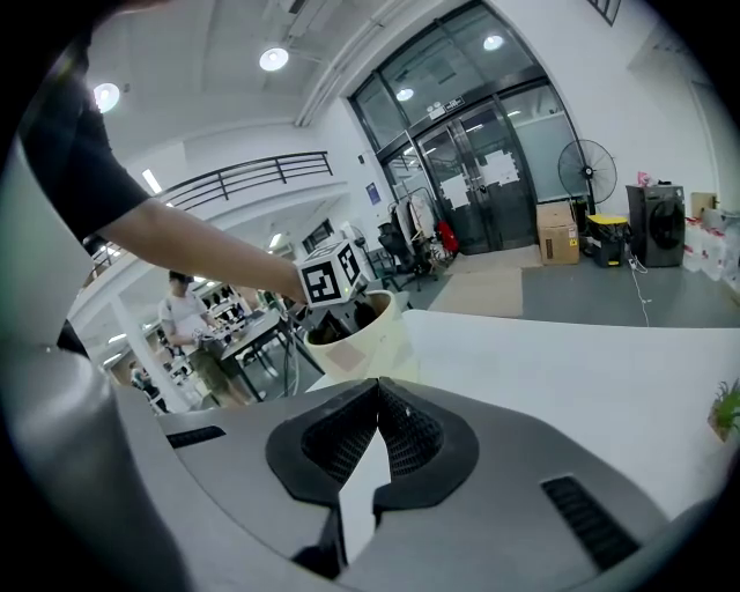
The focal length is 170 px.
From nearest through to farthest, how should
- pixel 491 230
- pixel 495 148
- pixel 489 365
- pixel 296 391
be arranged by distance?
pixel 489 365, pixel 296 391, pixel 495 148, pixel 491 230

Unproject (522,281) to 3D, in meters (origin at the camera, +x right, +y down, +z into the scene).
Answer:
(1.643, -0.161, 1.696)

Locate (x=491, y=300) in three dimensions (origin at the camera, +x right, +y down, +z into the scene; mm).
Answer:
(1195, 49, 1683)

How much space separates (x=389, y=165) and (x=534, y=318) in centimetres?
391.1

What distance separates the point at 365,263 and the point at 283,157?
127.27 inches

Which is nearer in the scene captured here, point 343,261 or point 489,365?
point 343,261

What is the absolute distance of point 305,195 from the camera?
3.323 meters

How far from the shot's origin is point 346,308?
27.5 centimetres

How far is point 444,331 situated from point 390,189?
3961mm

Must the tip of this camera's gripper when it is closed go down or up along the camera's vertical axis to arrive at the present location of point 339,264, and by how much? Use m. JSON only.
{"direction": "up", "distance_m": 0.094}

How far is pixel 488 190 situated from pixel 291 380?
3995 mm

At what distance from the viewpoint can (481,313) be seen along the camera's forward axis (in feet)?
5.130

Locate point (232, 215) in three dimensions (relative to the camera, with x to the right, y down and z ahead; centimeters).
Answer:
(-262.0, -142.6, 242.2)

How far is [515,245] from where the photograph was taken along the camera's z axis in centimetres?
251.6

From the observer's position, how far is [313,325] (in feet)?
0.955

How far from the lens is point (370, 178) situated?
11.255 feet

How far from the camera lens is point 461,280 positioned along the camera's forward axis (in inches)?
93.81

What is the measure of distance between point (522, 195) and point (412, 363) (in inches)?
128.06

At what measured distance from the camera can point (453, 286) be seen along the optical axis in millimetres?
2323

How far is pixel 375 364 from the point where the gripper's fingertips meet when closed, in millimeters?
149

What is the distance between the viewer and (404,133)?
2639 mm

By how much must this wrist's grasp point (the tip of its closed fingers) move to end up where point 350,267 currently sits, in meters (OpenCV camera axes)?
(-0.036, -0.094, 0.148)

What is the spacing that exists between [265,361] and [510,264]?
13.798 feet

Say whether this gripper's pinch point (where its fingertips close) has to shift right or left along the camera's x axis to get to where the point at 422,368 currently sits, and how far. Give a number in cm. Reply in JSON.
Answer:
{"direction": "right", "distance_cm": 10.3}

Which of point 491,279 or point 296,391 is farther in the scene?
point 491,279

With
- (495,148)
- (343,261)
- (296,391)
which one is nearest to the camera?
(343,261)
